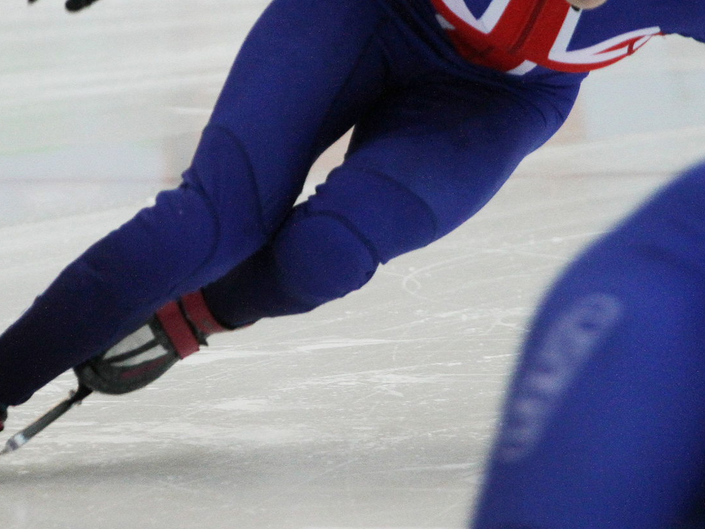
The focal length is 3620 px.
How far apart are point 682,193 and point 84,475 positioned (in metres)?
2.45

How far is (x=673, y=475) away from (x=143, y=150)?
6.09 meters

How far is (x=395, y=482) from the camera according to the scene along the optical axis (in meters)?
4.78

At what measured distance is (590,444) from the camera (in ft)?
7.70

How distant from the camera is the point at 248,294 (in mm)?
5026

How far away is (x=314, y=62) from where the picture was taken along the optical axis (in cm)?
498

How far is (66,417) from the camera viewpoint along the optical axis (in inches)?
212

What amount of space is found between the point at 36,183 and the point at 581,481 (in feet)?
18.5

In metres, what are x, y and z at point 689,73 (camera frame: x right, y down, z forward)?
(0.90, -0.51, 9.70)

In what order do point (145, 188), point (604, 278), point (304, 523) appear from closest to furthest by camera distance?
point (604, 278), point (304, 523), point (145, 188)

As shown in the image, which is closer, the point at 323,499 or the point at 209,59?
the point at 323,499

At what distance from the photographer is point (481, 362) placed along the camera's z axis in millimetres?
5661

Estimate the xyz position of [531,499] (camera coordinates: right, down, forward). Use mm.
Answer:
(115, 152, 2333)

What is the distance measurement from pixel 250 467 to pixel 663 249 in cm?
248

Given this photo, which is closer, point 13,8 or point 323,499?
point 323,499

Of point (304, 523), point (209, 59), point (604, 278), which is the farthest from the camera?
point (209, 59)

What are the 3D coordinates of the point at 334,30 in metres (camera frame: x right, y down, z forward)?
(-0.03, -0.33, 5.08)

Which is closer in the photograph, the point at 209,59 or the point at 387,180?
the point at 387,180

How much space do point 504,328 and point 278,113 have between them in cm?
120

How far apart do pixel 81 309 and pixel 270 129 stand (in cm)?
36

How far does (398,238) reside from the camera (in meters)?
4.89

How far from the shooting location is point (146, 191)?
7734mm

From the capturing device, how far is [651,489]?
92.9 inches
